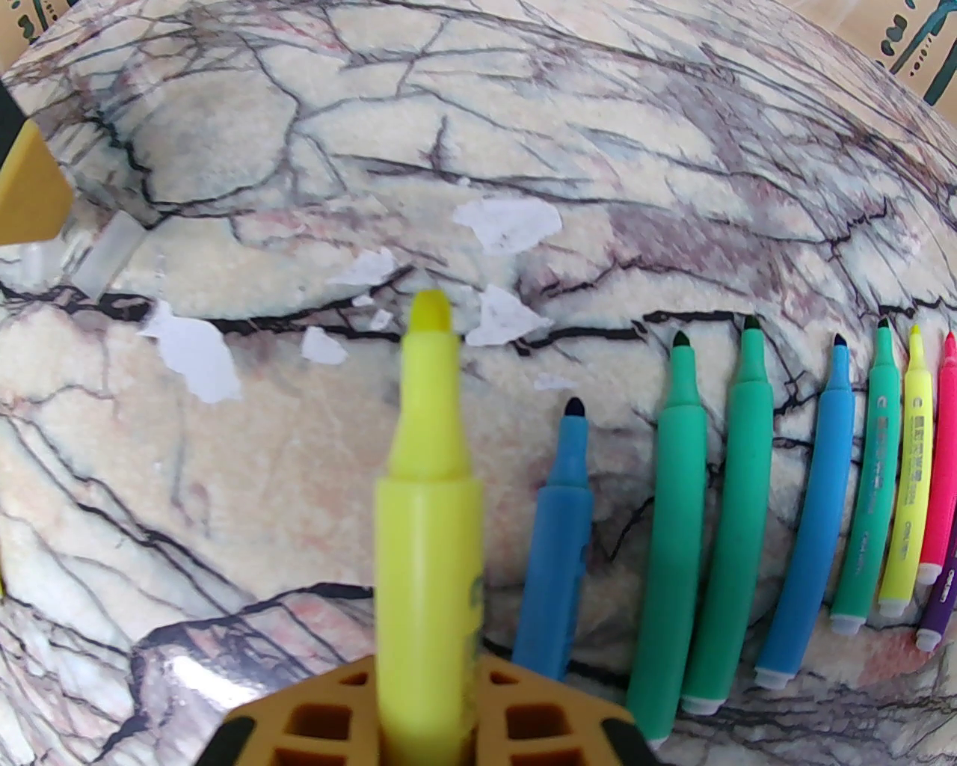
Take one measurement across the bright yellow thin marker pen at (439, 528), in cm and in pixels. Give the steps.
Real size ≈ 1.3 cm
Edges: (375, 528), (481, 528)
Size in the image = 481 - 375 = 106 px
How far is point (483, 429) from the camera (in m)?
0.140
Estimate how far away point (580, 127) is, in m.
0.177
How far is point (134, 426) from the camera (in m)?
0.148
